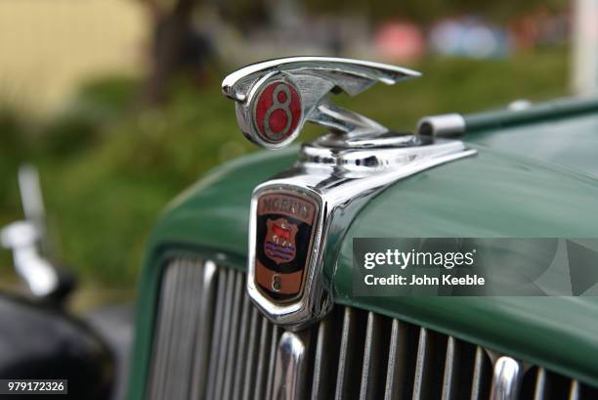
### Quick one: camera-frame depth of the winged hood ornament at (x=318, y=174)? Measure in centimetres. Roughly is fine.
90 centimetres.

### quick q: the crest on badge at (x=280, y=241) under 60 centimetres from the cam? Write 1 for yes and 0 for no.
0

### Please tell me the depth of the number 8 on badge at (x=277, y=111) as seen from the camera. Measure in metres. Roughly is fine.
0.86 metres.

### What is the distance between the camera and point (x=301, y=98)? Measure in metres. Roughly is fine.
0.88 metres.

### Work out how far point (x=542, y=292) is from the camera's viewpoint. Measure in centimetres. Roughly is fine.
79 centimetres.

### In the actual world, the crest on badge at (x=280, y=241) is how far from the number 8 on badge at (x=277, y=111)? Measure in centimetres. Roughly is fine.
9 centimetres.

